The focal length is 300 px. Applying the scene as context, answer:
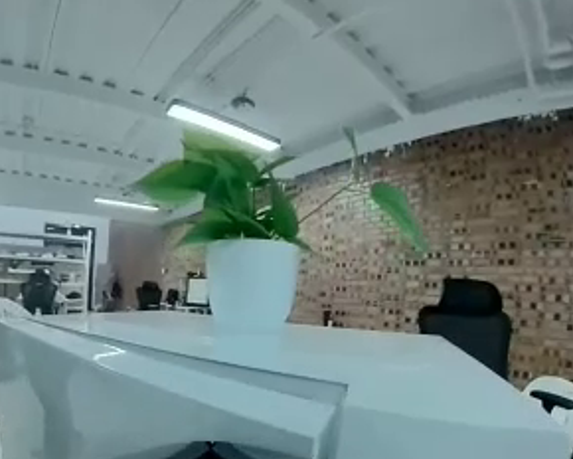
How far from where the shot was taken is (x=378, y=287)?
9.066ft

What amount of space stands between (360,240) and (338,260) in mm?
303

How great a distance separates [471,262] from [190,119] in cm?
259.9

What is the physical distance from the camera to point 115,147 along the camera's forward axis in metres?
3.785

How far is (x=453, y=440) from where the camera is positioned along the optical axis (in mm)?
92

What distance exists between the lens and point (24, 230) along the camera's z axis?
12.693ft

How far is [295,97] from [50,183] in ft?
13.666

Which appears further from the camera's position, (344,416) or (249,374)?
(249,374)

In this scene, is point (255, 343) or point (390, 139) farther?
point (390, 139)

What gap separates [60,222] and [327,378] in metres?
5.605

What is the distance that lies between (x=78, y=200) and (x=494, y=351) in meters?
5.648

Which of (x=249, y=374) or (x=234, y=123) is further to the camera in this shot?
(x=234, y=123)

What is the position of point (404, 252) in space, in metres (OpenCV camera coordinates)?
(1.046, 0.172, 2.683)

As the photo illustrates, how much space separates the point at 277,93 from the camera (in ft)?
9.765

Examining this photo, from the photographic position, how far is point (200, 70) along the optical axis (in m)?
2.577

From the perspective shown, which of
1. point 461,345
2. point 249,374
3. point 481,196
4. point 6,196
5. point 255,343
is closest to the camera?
point 249,374

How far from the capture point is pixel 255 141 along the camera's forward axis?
10.198 feet

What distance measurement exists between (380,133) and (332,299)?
1719 millimetres

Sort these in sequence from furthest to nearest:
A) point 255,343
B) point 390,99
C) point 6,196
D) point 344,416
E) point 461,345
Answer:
point 6,196 > point 390,99 > point 461,345 > point 255,343 > point 344,416

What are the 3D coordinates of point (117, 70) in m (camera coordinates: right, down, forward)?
(-1.416, -1.520, 2.393)

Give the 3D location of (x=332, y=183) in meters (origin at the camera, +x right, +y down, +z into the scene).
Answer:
(0.503, -0.505, 3.376)

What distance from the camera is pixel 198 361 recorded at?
152 millimetres

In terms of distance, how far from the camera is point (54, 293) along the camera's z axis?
335.2 centimetres
